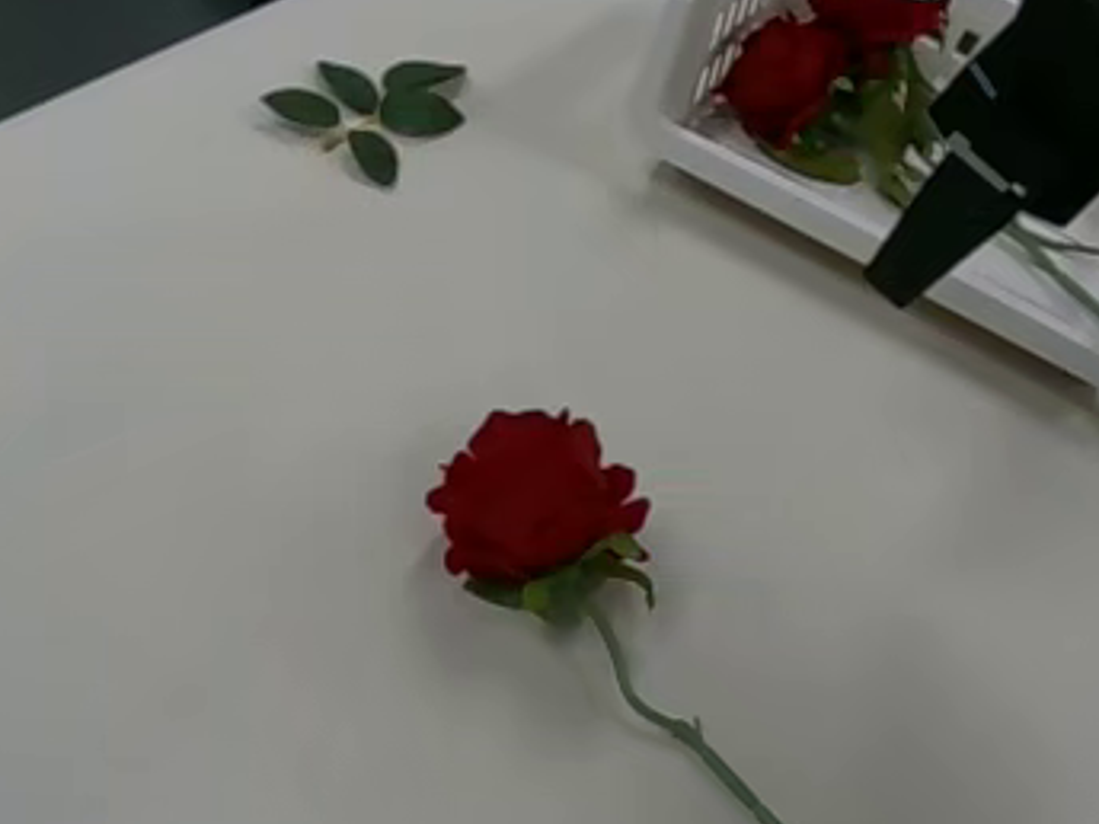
The true width of the red rose bloom at column 784, row 75 is 6.3 centimetres.
